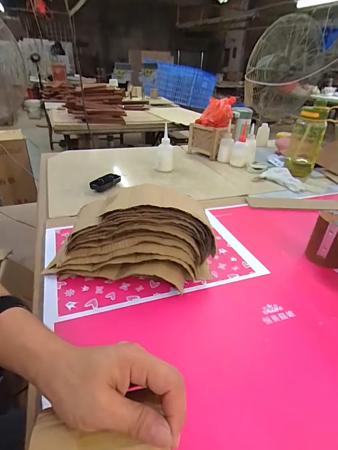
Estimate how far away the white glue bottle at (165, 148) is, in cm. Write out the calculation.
Endpoints: (165, 123), (165, 172)
Real size ≈ 18.1 cm
Size in the image = 172 - 123 = 49 px
Focal length ≈ 270 px
Distance = focal length · real size / size in the image = 270 · 18.1 / 49 = 99.7 cm
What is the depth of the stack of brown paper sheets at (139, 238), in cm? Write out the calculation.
Endpoints: (71, 228), (217, 248)
Real size ≈ 25.8 cm
Size in the image = √((217 - 71)² + (248 - 228)²) = 147 px
Distance = focal length · real size / size in the image = 270 · 25.8 / 147 = 47.4 cm
